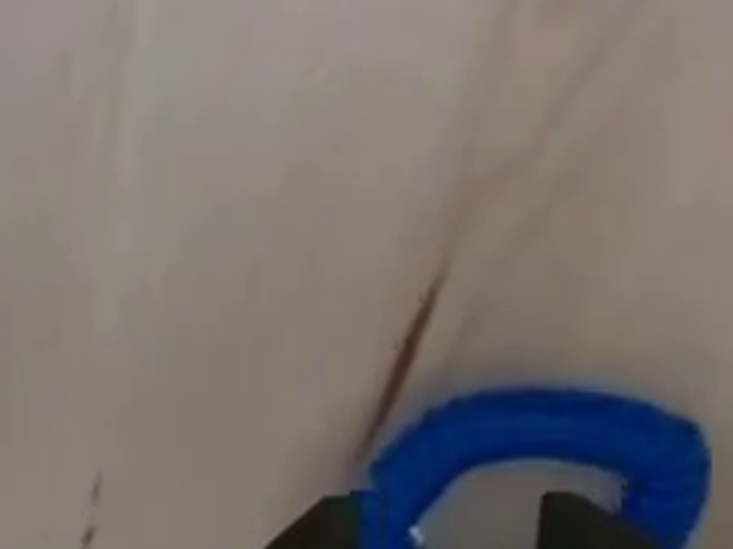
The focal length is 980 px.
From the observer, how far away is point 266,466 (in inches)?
5.41

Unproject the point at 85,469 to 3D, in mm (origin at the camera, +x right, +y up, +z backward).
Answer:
(-40, -28, -135)

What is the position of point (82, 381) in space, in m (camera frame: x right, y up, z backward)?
(-0.039, -0.015, -0.133)

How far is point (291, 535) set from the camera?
9.1 cm

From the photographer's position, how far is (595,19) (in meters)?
0.134

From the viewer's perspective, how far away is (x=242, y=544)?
13.9 cm

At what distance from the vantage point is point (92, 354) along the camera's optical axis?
0.133 m

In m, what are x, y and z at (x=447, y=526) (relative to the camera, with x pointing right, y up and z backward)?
(0.012, -0.037, -0.141)

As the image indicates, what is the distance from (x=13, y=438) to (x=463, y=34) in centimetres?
8.2

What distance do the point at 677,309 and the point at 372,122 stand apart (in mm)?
51

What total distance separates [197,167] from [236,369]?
0.092 feet

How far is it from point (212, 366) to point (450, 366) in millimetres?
33

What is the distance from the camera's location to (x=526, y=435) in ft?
0.439

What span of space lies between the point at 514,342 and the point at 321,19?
0.167 feet

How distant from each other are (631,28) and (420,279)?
0.043m

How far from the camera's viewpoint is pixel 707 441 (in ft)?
0.470

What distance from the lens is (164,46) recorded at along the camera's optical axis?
129 millimetres

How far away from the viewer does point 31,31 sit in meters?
0.127
